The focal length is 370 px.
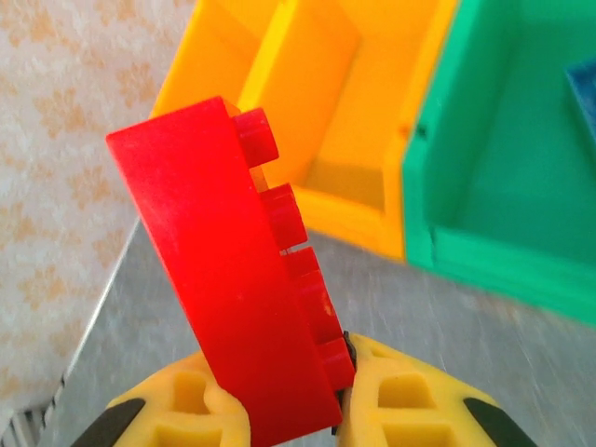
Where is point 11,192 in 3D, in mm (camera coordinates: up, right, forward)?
(32, -325, 404)

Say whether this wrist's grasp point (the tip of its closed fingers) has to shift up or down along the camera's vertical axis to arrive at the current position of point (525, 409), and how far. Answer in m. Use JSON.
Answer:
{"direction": "down", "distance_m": 0.060}

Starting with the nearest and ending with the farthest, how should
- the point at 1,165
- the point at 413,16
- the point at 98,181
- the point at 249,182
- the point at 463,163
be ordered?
the point at 249,182 → the point at 463,163 → the point at 413,16 → the point at 1,165 → the point at 98,181

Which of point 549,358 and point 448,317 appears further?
point 448,317

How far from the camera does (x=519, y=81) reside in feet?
0.721

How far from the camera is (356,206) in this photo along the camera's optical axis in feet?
0.709

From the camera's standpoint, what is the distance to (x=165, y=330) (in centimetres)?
35.5

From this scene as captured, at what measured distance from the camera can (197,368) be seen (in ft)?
0.241

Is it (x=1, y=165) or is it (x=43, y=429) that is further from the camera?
(x=43, y=429)

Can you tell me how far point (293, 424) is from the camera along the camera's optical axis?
0.216ft

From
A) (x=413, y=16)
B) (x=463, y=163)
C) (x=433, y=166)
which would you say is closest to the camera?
(x=433, y=166)

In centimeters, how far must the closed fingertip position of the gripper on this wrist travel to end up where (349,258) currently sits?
17.1

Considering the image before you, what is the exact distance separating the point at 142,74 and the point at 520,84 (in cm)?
42.6

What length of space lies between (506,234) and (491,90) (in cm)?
8.3

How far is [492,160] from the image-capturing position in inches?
8.57

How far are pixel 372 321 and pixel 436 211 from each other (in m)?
0.090

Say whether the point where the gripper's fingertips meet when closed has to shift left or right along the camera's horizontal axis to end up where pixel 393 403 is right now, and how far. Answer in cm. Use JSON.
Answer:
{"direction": "right", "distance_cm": 1.7}

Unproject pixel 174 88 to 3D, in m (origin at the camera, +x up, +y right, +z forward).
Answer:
(0.116, -0.112, 0.319)

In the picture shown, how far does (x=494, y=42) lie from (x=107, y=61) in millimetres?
418

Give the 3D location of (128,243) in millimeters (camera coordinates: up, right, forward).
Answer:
(-28, -210, 439)

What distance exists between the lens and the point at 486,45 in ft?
0.608

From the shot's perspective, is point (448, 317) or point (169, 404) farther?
point (448, 317)

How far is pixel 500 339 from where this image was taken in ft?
0.641

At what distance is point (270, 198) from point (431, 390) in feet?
0.147

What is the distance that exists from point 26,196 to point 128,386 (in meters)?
0.246

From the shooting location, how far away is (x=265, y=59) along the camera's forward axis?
245 millimetres

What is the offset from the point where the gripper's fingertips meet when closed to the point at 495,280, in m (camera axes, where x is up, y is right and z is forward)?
(0.007, 0.092, 0.078)
